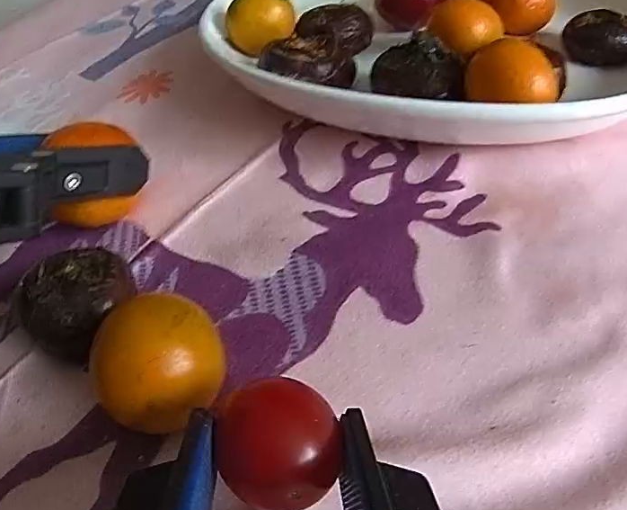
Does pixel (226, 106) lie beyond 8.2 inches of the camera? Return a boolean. true
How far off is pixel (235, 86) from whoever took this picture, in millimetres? roughly 281 millimetres
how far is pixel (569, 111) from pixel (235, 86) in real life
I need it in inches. roughly 6.8 inches
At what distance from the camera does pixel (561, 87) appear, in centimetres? roughly 21.9 centimetres
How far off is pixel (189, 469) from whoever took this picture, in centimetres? roughly 8.9 centimetres
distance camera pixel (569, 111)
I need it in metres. roughly 0.176 metres
